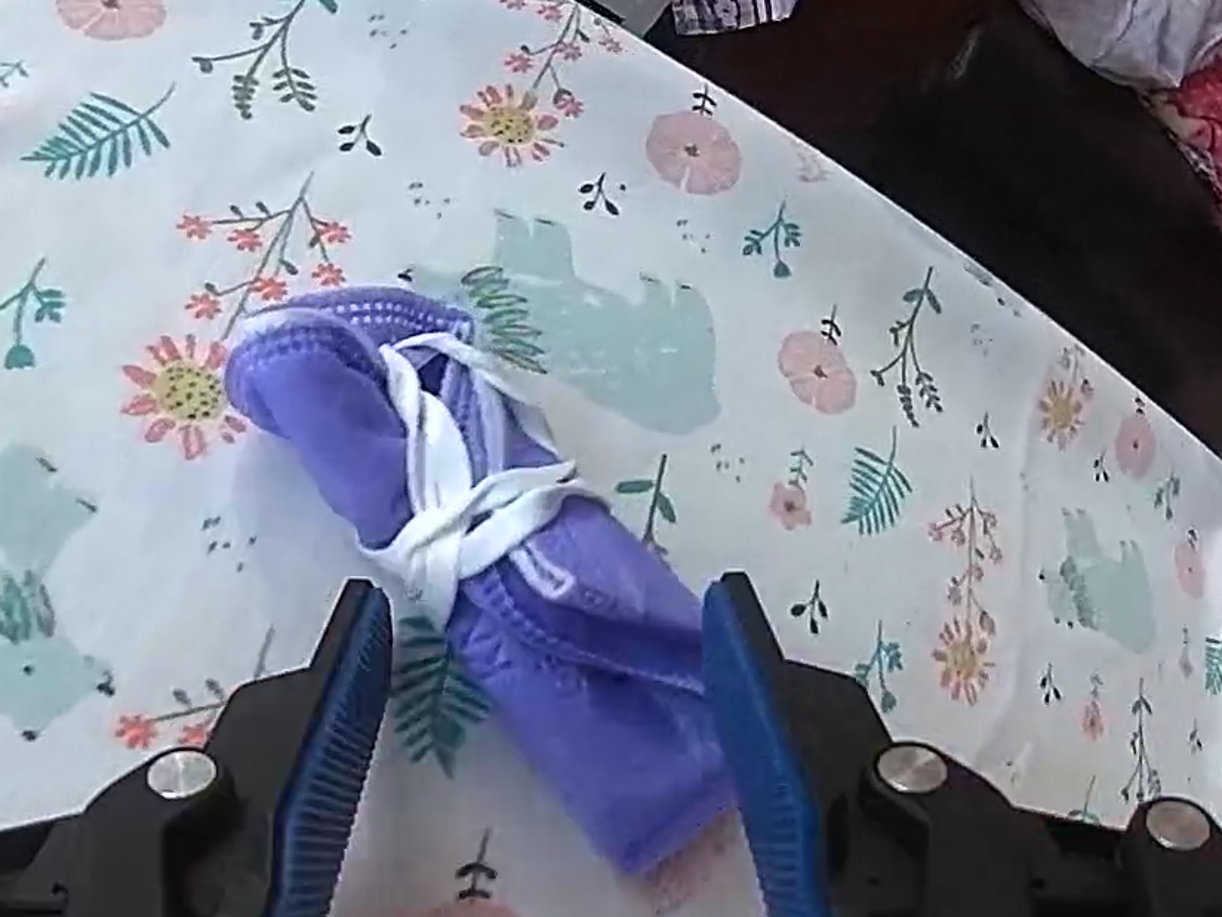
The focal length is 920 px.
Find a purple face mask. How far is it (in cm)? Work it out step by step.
Position in the image: (563, 614)
Edge pixels: (427, 614), (581, 488)
Size in pixels = √((581 − 427)² + (614 − 488)²) = 199 px
Actual size ≈ 2.9 cm
Distance = focal length × actual size / size in pixels = 920 × 2.9 / 199 = 13.4 cm
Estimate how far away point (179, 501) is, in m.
0.128
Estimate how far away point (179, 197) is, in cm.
14.9
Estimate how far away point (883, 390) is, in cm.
21.3
